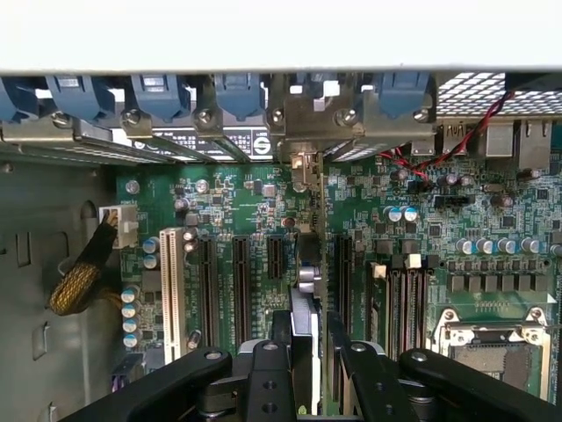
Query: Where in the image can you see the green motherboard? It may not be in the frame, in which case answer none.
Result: (238, 211)
